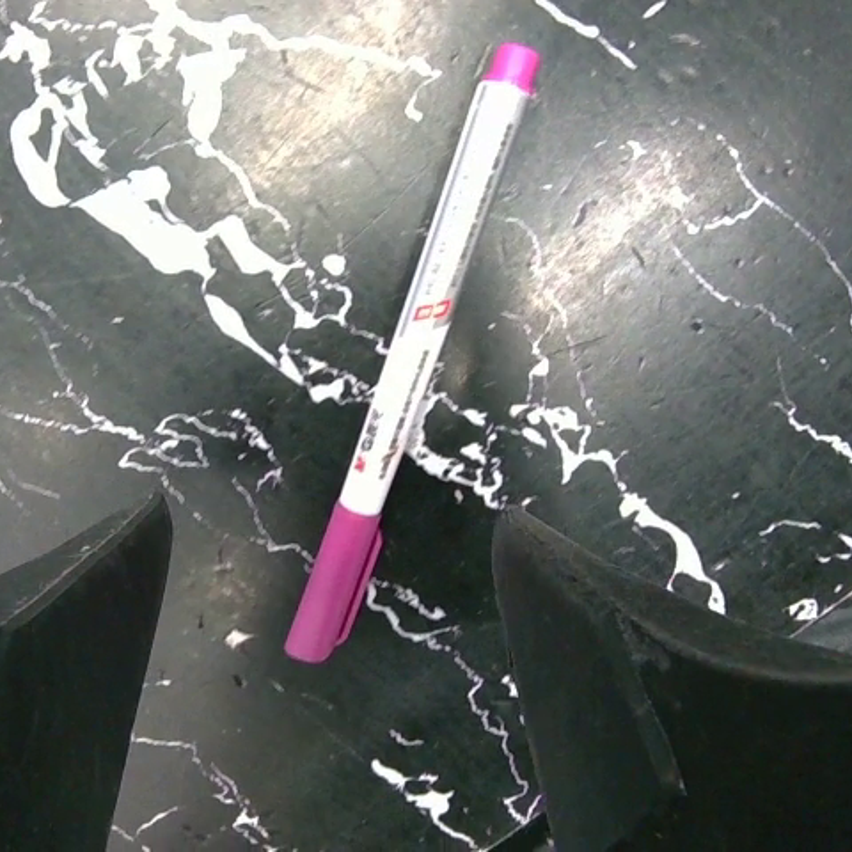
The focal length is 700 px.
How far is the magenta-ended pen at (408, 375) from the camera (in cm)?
15.1
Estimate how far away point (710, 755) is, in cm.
6.0
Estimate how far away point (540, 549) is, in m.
0.11
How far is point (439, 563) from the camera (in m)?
0.17
